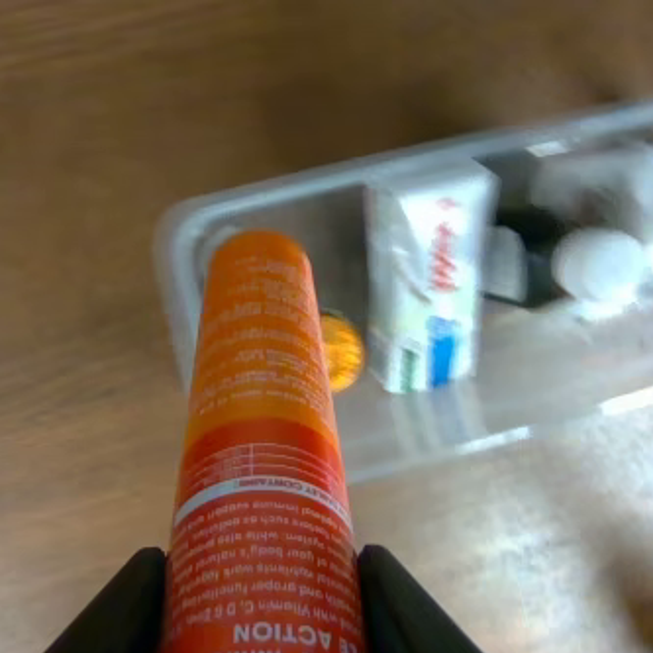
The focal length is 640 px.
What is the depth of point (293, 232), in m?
0.355
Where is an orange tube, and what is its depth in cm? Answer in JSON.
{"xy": [263, 644], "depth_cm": 6.6}
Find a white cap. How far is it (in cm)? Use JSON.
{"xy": [601, 265], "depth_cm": 26.3}
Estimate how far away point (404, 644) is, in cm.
6.6
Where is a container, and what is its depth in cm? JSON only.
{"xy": [573, 365], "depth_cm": 39.9}
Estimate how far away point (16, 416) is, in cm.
35.3
